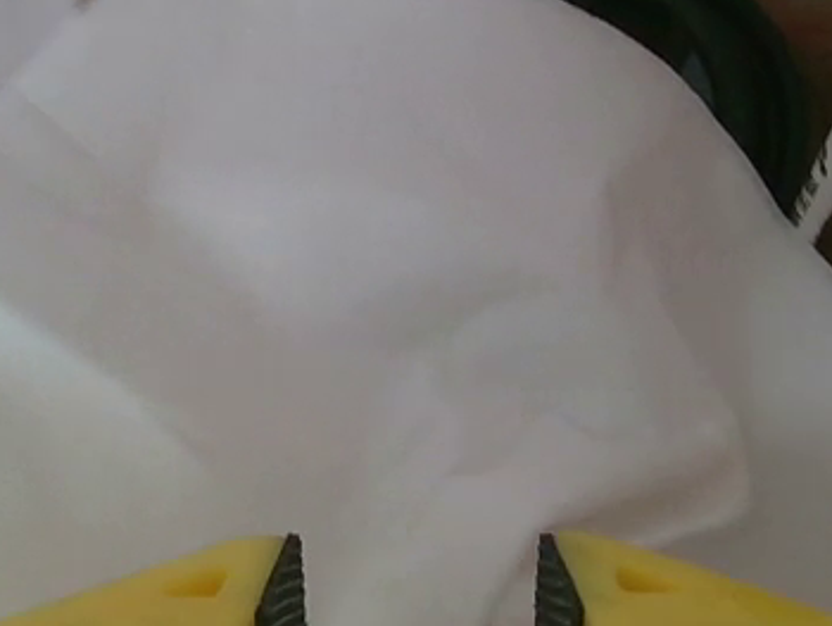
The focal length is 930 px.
Report the horizontal and vertical correction that brings the gripper in line with the coffee at pixel <692, 48>. In centimetres, please.
Answer:
5.5cm to the right, 2.3cm up
I'd like the distance from the camera to the coffee at pixel <692, 48>. In centimetres, please.
Answer:
18.7cm
